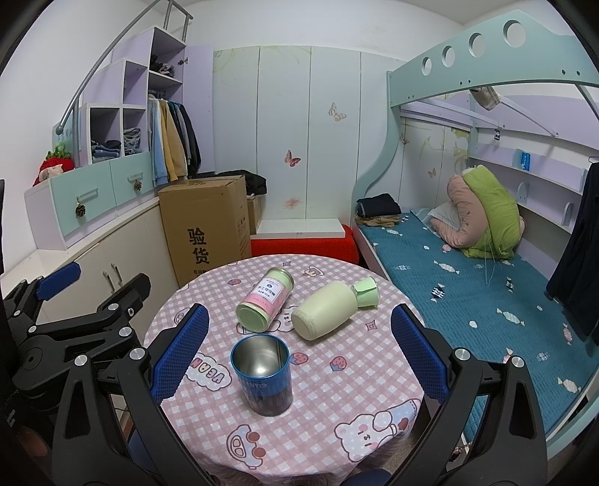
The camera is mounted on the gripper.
Input: With the gripper opened to 11 centimeters, will the pink-and-green tin located at (266, 299) fit between the fingers? (yes/no)
Output: Yes.
Input: Is it the pale green bottle located at (333, 308) or the bunk bed located at (468, 269) that's closer to the camera?
Output: The pale green bottle.
Input: Which would the camera see as farther away: the cardboard box located at (204, 228) or the pink checked cloth located at (318, 423)?
Output: The cardboard box.
